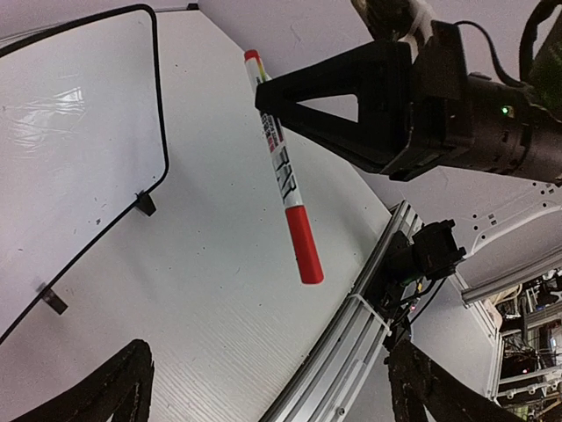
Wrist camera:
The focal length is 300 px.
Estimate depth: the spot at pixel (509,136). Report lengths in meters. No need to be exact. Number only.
0.12
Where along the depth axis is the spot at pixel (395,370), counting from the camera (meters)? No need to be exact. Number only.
0.09
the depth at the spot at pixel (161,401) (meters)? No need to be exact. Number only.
0.25
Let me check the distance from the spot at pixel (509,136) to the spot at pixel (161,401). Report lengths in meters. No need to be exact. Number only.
0.37
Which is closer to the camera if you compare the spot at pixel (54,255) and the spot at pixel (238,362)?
spot at pixel (54,255)
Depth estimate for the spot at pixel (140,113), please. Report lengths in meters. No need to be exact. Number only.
0.27
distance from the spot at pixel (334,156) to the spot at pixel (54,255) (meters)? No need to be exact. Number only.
0.54
